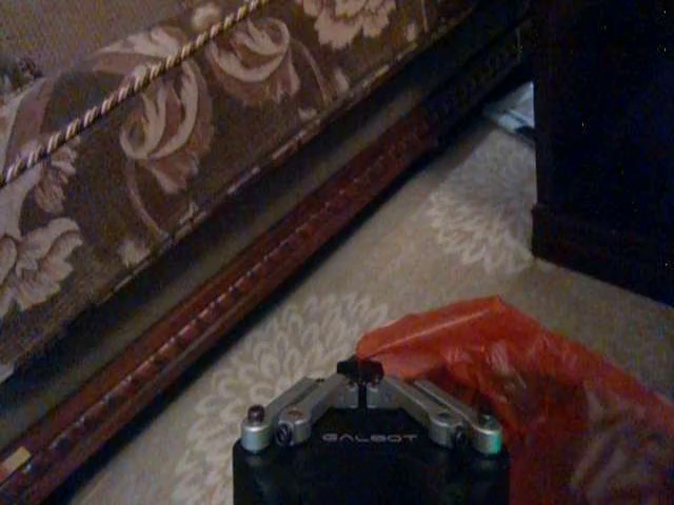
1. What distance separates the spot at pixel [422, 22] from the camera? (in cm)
69.6 cm
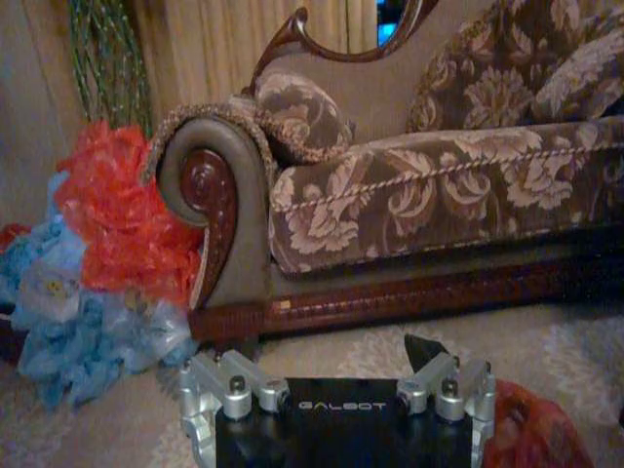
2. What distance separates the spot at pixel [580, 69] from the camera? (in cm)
122.9 cm
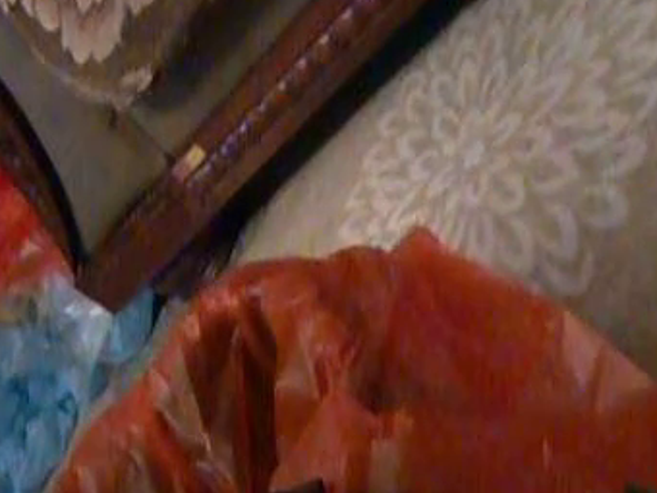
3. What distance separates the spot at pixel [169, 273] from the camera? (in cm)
109.5 cm
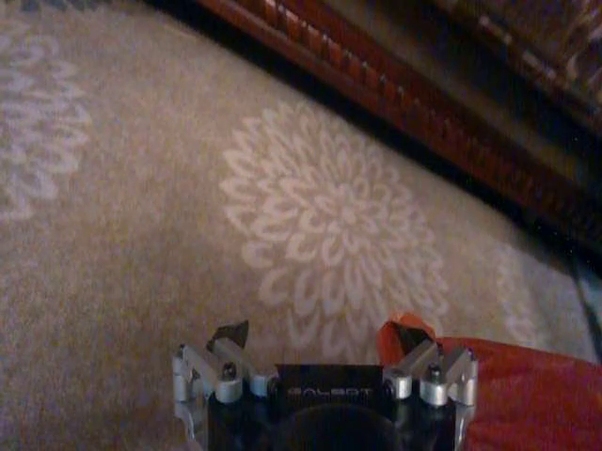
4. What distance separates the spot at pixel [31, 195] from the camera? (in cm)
31.0 cm
